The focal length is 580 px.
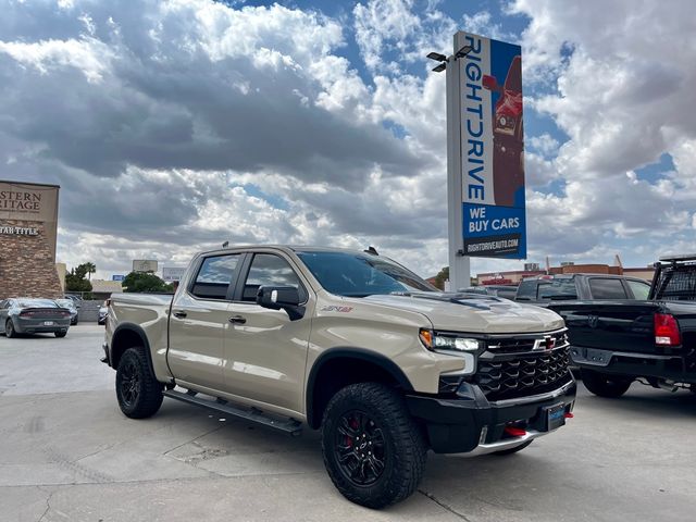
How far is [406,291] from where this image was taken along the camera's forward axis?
4832 mm

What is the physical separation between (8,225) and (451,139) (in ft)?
103

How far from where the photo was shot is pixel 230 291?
17.8 ft

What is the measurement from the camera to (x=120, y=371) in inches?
268

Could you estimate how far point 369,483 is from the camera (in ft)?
12.8

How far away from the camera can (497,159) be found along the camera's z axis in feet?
54.2

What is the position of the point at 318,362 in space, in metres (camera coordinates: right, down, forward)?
(-0.22, 0.75, 4.26)

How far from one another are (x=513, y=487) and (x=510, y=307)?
1375 mm

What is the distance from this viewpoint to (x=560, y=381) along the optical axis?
442cm

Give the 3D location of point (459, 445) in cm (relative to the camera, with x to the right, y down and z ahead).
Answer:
(71, 117, 368)

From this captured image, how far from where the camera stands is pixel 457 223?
51.4 ft

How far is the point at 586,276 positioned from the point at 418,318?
7.12m

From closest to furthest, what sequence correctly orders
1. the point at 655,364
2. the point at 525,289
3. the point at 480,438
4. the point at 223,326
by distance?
1. the point at 480,438
2. the point at 223,326
3. the point at 655,364
4. the point at 525,289

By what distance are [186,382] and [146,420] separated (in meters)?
1.14

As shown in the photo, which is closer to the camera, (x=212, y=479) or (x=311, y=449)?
(x=212, y=479)

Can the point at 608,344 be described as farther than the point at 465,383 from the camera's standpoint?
Yes

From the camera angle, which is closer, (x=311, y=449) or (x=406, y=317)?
(x=406, y=317)

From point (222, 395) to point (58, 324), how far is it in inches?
618

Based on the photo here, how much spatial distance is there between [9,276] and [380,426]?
3855 centimetres

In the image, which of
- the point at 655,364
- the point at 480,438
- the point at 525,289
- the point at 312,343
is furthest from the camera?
the point at 525,289

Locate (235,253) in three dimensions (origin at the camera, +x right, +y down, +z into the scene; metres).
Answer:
(-1.10, -0.07, 5.69)

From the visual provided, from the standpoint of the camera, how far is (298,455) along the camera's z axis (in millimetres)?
5230

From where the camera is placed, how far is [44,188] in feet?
122
